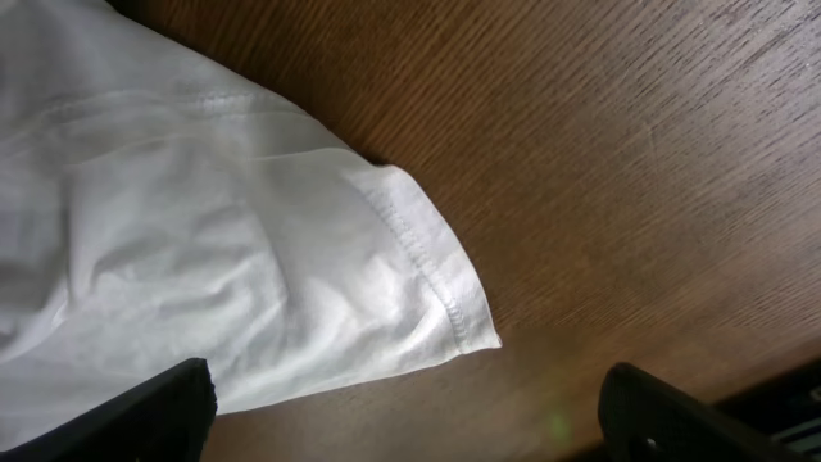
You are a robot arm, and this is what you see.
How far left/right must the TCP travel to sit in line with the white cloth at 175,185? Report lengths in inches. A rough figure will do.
It comes to 4 inches to the left.
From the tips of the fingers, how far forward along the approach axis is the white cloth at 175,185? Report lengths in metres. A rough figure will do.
That'd be 0.08 metres.
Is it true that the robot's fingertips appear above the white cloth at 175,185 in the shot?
No.
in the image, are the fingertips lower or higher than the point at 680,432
The fingertips are higher in the image.
